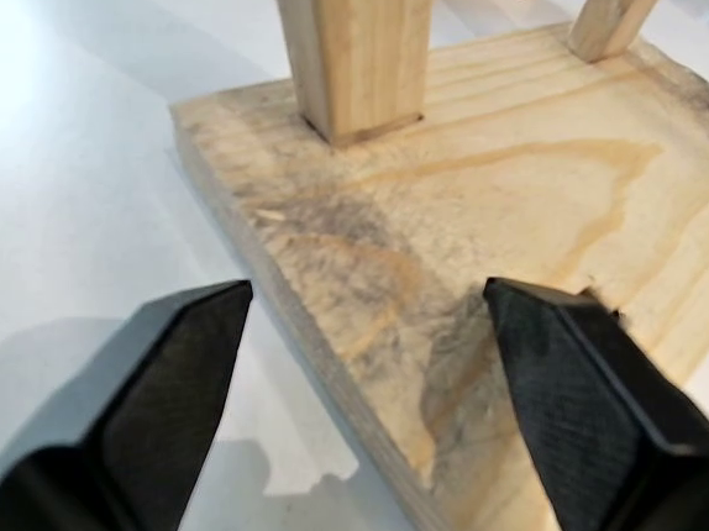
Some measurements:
Of the two, the surface at (325,477) and the surface at (515,79), the farther is the surface at (515,79).
Measured from the camera, the surface at (298,416) is 11 centimeters away.
The surface at (515,79) and the surface at (332,24) sit about 10 centimeters from each other.
The estimated depth of the surface at (557,200) from the camera is 13 centimeters.
The camera sees the surface at (332,24) at a depth of 11 centimeters.
In this image, the depth of the surface at (334,338) is roughly 9 centimeters.
Seen from the camera, the surface at (694,179) lies at a depth of 15 centimeters.
